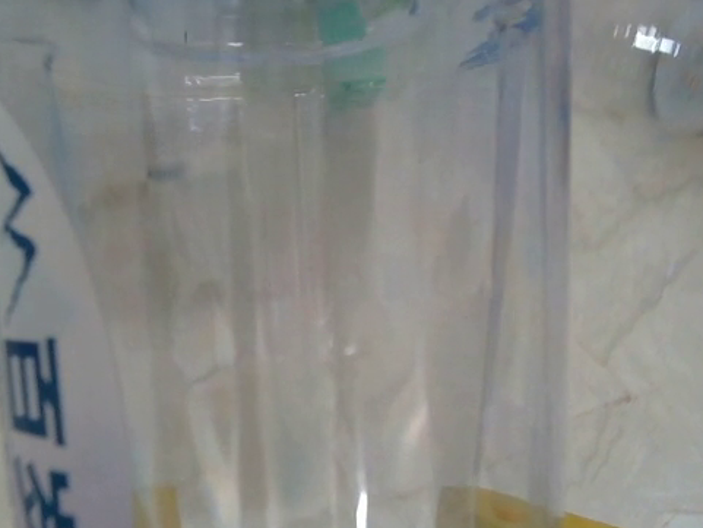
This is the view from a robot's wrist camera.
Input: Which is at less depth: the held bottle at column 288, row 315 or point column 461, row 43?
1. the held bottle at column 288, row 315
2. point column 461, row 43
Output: 1
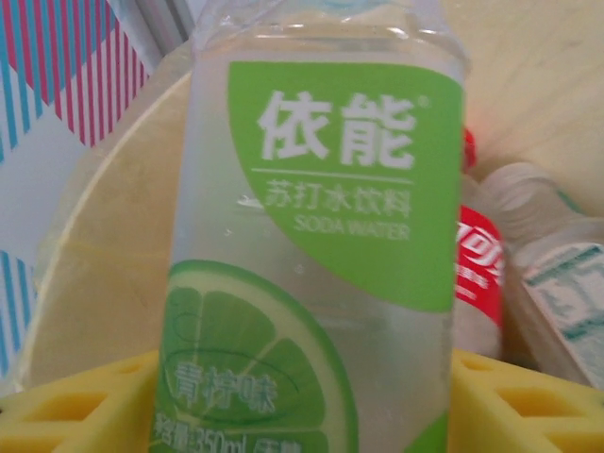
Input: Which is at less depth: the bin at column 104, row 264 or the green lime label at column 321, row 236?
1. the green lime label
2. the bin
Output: 1
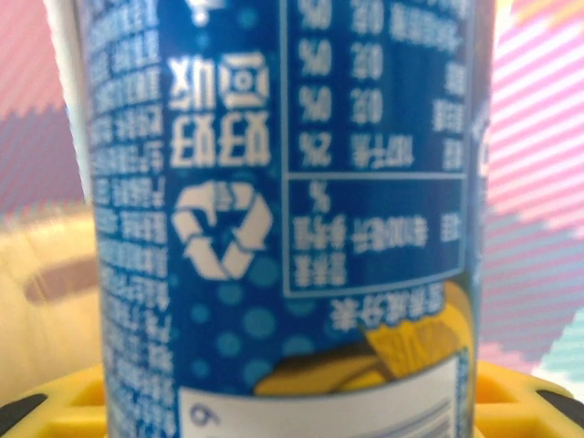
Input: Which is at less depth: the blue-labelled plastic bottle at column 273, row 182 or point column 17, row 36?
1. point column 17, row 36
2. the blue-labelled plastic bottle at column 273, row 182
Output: 2
